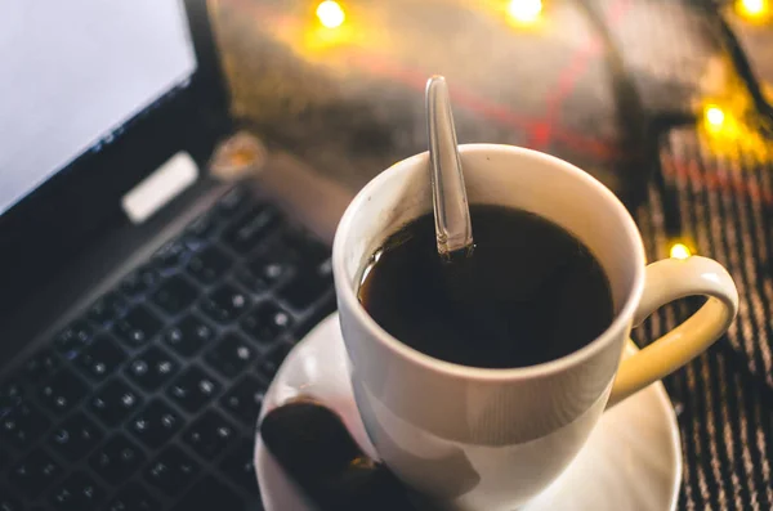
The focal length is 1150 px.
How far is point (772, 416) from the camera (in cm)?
37.5
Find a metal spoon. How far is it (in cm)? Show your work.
Location: (446, 174)
Edges: (436, 75), (455, 254)
Apparent size = sqrt((455 - 436)**2 + (254 - 75)**2) = 180 px
Physical size ~ 5.0 cm
Depth = focal length * physical size / apparent size = 1150 * 5.0 / 180 = 31.9 cm
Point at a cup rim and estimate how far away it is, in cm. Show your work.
Location: (468, 370)
Edges: (334, 272), (643, 282)
Apparent size = sqrt((643 - 334)**2 + (282 - 272)**2) = 309 px
Physical size ~ 7.8 cm
Depth = focal length * physical size / apparent size = 1150 * 7.8 / 309 = 29.0 cm
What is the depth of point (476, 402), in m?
0.286
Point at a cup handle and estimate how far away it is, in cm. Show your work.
Location: (686, 334)
Edges: (610, 407), (716, 263)
Apparent size = sqrt((716 - 610)**2 + (407 - 263)**2) = 179 px
Physical size ~ 5.0 cm
Depth = focal length * physical size / apparent size = 1150 * 5.0 / 179 = 32.1 cm
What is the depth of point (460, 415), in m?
0.292
